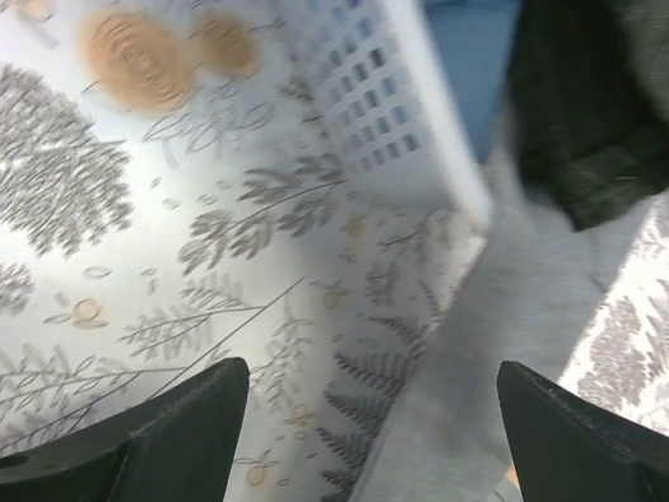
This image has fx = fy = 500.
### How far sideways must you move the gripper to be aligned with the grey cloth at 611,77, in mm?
86 to the right

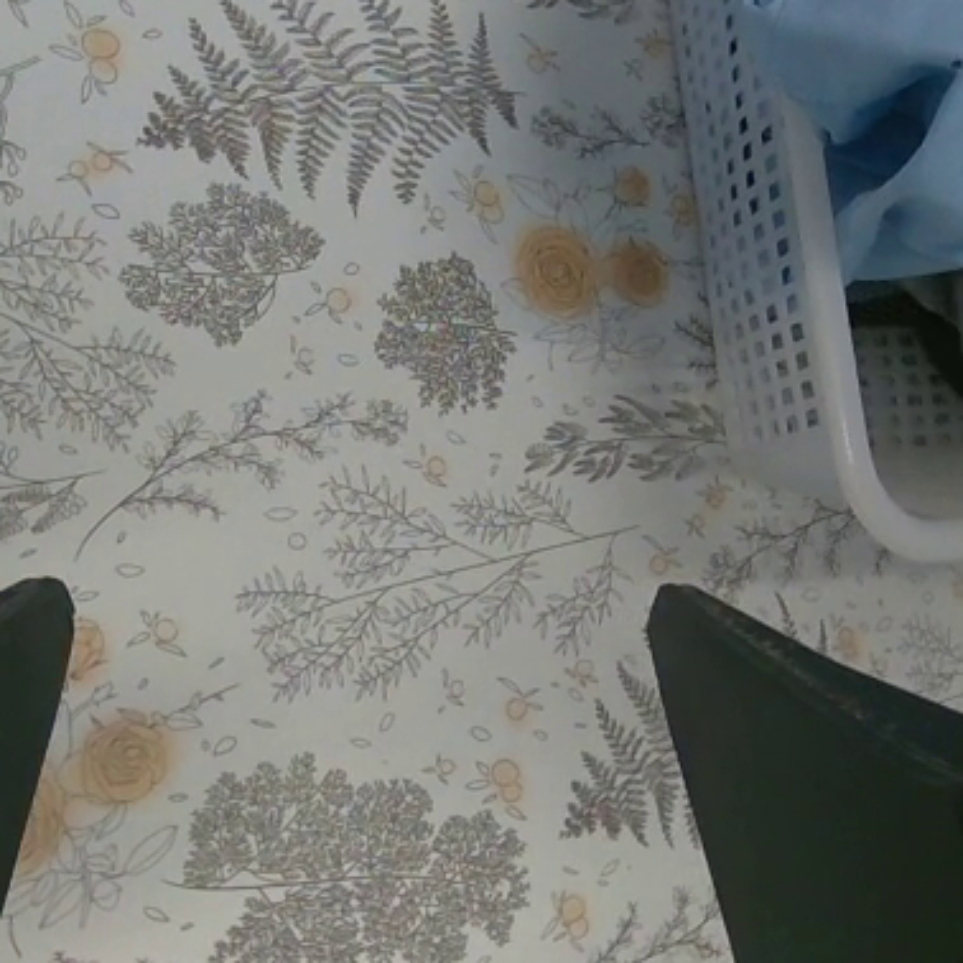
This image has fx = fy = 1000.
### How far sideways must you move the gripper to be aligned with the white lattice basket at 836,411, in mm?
152 to the right

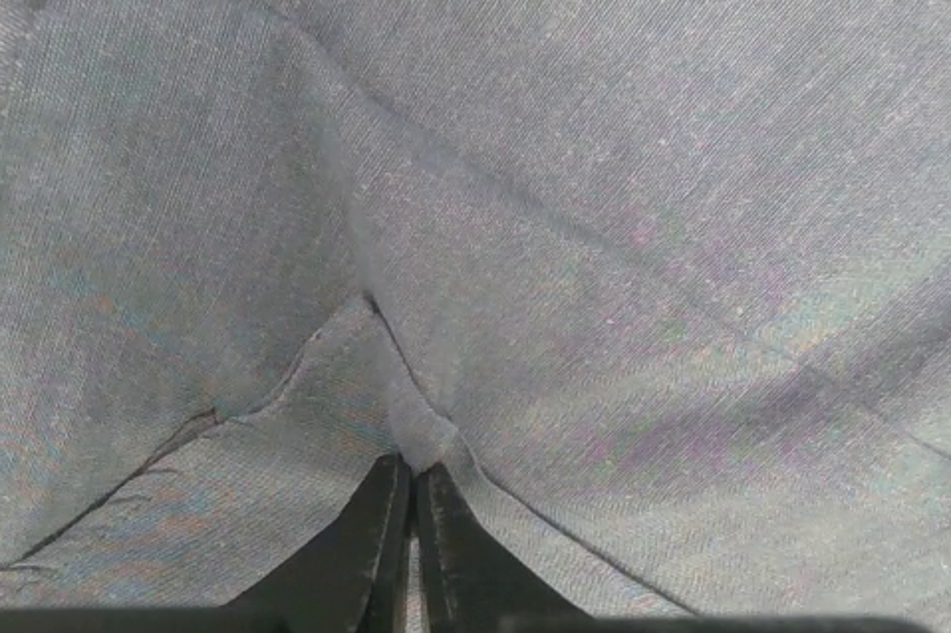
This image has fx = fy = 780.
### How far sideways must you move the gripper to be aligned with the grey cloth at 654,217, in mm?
38 to the right

